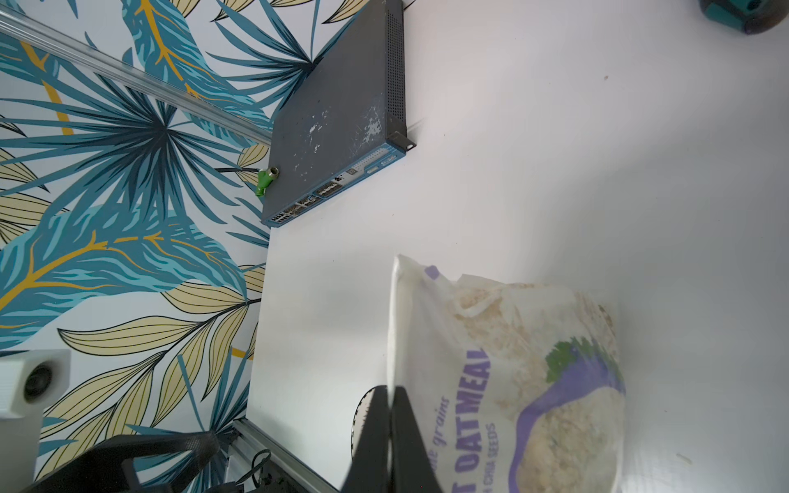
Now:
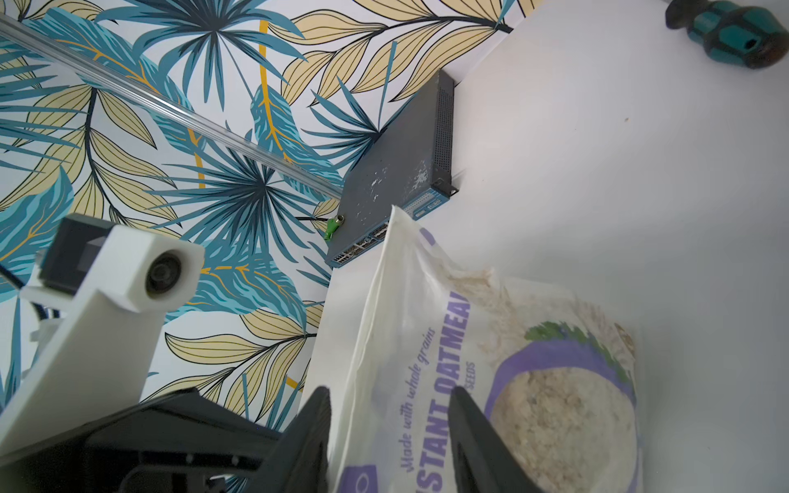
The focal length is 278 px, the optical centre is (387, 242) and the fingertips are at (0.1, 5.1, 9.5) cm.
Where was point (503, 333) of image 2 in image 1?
[525, 384]
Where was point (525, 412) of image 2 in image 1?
[548, 459]
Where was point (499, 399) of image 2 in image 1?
[524, 457]
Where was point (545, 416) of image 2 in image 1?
[565, 456]
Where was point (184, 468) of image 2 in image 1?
out of view
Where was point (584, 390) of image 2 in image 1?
[596, 412]
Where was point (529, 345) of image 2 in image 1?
[550, 387]
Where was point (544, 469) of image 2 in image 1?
out of view
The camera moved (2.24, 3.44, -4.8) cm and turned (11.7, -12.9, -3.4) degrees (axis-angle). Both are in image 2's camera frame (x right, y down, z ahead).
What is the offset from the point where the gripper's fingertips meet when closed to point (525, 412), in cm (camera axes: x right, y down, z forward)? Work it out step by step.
Same point in image 1: (548, 459)
Lens distortion: small
Without the rotation = (548, 459) rotated by (-11.7, 12.9, 3.4) degrees = (684, 653)
Disparity in y = 653 - 412 = 241 px
Pixels from centre = 653 - 242 = 411 px
Depth = (focal length * move down - pixels from centre * move ahead) / disparity = (278 * 3.44 - 411 * (-4.8)) / 241 = (956.32 - (-1972.8)) / 241 = 2929.12 / 241 = 12.2 cm
Right of the camera: about 6.1 cm
Down from the camera: about 7.0 cm
From the fingertips = (right, down, depth) - fingertips = (6.1, 7.0, 12.2) - (0.1, 5.1, 9.5) = (6.0, 1.9, 2.7) cm
Between the fingers? no
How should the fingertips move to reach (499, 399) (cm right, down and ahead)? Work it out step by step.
Same point in image 1: (524, 457)
Lens distortion: small
Without the rotation = (524, 457) rotated by (-11.7, 12.9, 3.4) degrees = (641, 636)
Disparity in y = 636 - 399 = 237 px
Pixels from centre = 636 - 242 = 394 px
Depth = (focal length * move down - pixels from centre * move ahead) / disparity = (278 * 3.44 - 394 * (-4.8)) / 237 = (956.32 - (-1891.2)) / 237 = 2847.52 / 237 = 12.0 cm
Right of the camera: about 4.8 cm
Down from the camera: about 6.3 cm
From the fingertips = (right, down, depth) - fingertips = (4.8, 6.3, 12.0) - (0.1, 5.1, 9.5) = (4.7, 1.2, 2.5) cm
Between the fingers? no
